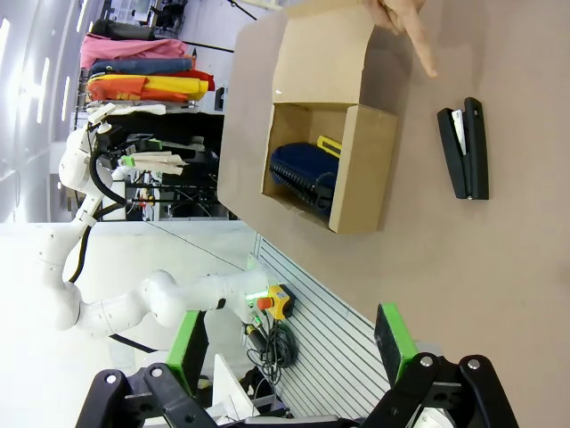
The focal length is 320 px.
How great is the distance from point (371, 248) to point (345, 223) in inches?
3.23

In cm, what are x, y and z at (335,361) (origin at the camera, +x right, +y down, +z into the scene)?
(13.0, 37.0, 79.0)

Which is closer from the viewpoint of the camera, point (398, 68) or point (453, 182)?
point (453, 182)

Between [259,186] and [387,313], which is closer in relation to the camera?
[387,313]

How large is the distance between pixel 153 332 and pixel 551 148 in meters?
2.12

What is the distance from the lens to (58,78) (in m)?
4.31

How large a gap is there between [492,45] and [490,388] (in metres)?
0.40

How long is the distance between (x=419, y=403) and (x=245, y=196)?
851 mm

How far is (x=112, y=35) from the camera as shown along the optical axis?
154.7cm

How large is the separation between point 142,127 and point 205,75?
1.611 feet

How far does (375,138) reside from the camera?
0.44m

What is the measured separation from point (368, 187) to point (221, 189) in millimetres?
694

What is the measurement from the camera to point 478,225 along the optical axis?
1.135ft

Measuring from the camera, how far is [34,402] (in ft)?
4.50

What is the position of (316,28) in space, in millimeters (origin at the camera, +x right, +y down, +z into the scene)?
(52, -325, 479)

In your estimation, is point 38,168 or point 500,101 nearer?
point 500,101

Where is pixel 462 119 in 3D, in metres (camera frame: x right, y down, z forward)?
(0.213, -0.121, 0.336)

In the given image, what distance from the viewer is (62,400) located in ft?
4.86

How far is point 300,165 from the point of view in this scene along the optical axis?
53.4 cm

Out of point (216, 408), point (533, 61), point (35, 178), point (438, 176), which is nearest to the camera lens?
point (533, 61)

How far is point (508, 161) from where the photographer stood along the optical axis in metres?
0.31

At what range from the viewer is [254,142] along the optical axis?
2.803 feet

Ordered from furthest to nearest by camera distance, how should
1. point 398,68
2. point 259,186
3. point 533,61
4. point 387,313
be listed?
point 259,186, point 398,68, point 533,61, point 387,313
